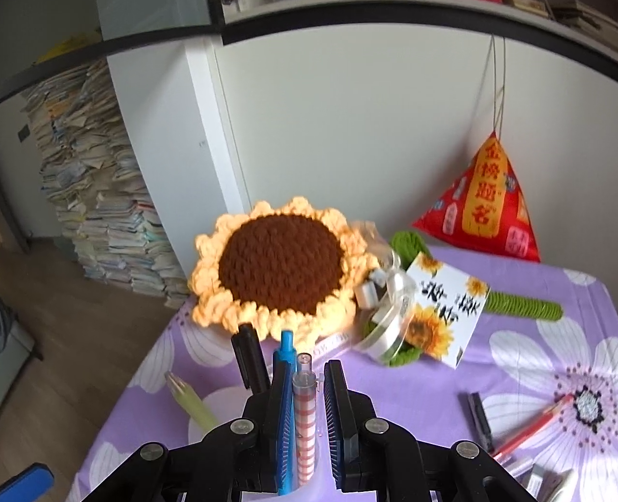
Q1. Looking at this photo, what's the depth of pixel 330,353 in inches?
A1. approximately 10.3 inches

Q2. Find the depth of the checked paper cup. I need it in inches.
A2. no checked paper cup in view

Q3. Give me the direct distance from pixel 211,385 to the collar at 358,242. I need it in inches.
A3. no collar visible

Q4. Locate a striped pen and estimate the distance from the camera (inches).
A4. 305,426, 4.3 inches

